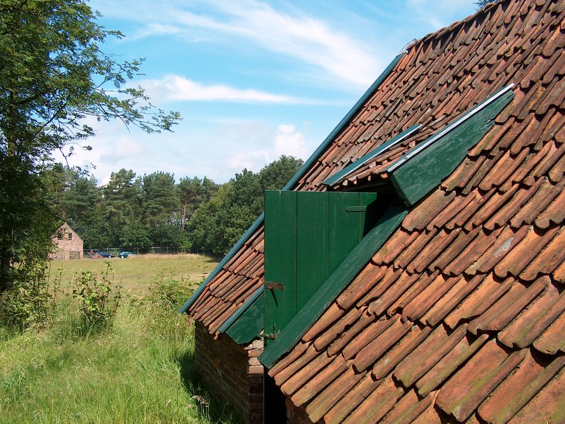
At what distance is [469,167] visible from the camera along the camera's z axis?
356cm

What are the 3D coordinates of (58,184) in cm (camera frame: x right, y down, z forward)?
(-658, -81, 1515)

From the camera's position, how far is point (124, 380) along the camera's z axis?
7.46m

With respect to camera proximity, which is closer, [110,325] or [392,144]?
[392,144]

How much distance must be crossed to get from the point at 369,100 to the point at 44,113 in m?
8.47

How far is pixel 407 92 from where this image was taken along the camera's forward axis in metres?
5.85

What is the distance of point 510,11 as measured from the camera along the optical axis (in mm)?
5054

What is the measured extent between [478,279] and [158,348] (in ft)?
25.2

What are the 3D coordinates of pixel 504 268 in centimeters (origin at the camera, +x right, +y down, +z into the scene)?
(109, 28, 253)

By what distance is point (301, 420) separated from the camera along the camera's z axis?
364 cm

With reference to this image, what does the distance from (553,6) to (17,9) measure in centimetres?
819

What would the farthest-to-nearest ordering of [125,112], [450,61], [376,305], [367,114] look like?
[125,112] > [367,114] > [450,61] > [376,305]

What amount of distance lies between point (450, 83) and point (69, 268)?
137 feet

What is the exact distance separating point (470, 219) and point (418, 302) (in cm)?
63

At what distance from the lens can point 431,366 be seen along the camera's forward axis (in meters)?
2.38

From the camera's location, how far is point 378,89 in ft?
22.4

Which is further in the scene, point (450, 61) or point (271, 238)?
point (450, 61)

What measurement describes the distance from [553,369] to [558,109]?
1.97 m

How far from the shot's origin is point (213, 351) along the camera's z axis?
23.4 feet

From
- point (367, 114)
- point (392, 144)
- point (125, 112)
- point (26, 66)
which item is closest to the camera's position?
point (392, 144)

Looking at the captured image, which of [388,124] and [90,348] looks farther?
[90,348]

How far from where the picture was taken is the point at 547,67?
3785 mm

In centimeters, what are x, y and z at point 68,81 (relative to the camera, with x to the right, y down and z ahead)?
(-432, -264, 1041)
